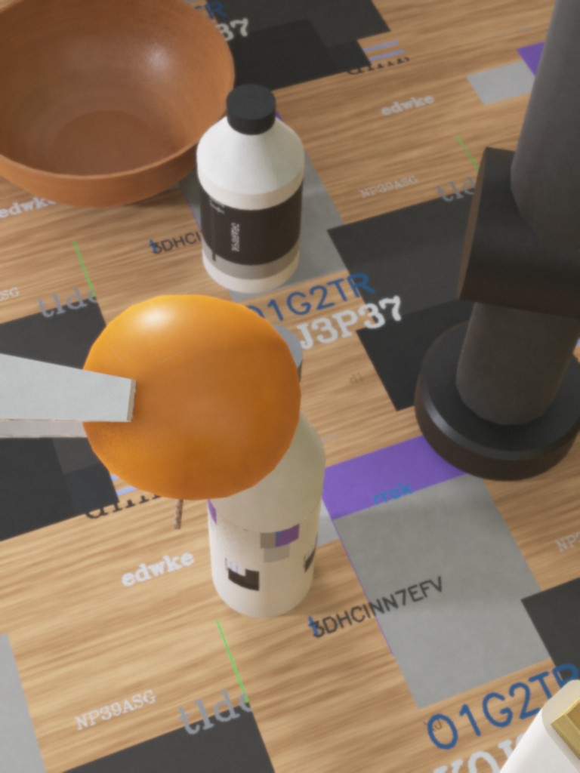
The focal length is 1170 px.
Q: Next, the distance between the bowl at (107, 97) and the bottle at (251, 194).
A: 23.1 cm.
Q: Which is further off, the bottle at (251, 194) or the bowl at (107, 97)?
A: The bowl.
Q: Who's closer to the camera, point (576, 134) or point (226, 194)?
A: Point (576, 134).
